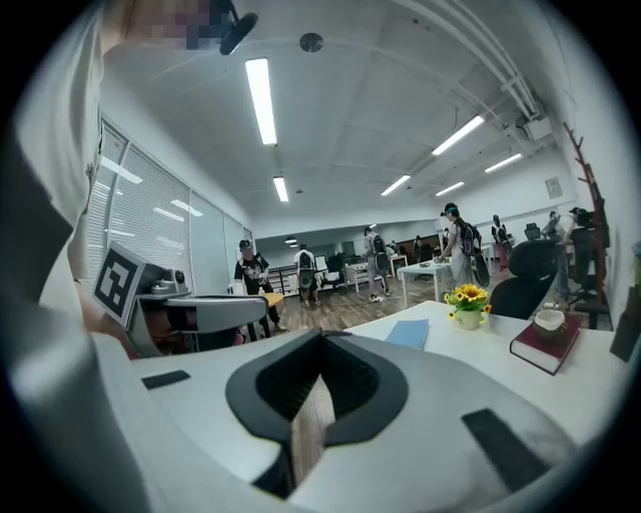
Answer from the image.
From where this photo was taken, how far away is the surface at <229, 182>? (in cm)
315.3 cm or so.
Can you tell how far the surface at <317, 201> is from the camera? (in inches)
Close to 198.2 in.
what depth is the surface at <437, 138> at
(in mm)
Approximately 2622 mm.
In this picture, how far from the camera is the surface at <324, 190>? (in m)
It's 4.989 m away.
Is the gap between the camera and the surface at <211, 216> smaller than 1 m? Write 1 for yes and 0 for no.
0
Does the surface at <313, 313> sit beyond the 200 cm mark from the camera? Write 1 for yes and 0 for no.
1
